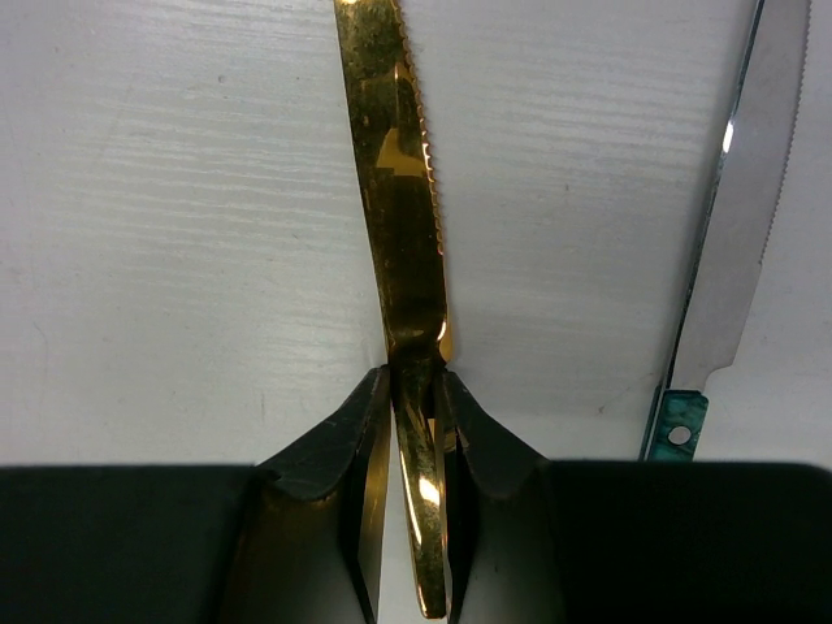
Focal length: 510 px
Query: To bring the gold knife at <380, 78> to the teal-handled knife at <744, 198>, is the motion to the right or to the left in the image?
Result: right
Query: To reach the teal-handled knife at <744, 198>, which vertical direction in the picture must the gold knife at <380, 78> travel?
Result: down
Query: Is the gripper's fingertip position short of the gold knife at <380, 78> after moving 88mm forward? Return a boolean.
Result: false
